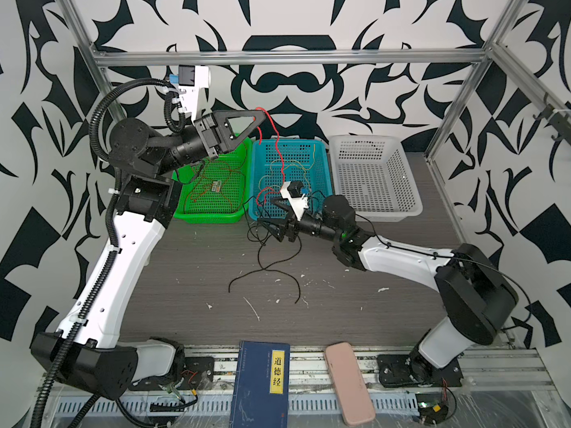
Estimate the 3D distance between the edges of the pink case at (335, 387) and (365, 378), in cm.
7.3
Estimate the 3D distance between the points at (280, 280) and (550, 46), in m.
0.91
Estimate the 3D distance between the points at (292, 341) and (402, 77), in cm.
89.4
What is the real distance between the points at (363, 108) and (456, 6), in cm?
39.3
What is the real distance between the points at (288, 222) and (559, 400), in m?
0.76
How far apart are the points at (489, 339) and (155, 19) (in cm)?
105.2
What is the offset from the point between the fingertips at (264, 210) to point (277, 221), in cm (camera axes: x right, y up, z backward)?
3.2, -2.0, 6.9
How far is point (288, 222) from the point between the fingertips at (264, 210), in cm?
9.3
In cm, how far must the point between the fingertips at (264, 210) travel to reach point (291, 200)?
10.9
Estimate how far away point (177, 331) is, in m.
0.82
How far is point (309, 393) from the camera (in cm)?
72.7
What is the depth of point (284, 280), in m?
0.91
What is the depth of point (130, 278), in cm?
44.2
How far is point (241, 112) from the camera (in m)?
0.49
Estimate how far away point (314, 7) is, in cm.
86.2
